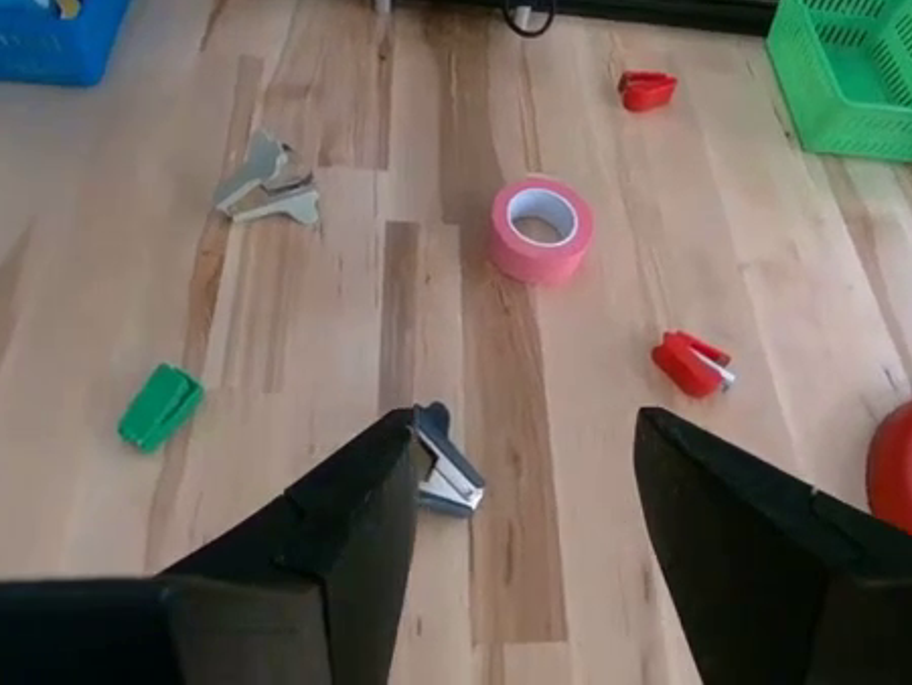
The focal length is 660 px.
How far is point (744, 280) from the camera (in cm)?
41.2
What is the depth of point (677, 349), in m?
0.36
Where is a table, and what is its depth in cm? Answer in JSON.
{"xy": [57, 260], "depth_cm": 35.3}
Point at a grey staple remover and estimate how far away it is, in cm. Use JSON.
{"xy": [446, 473], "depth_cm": 30.5}
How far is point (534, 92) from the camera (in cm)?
47.6
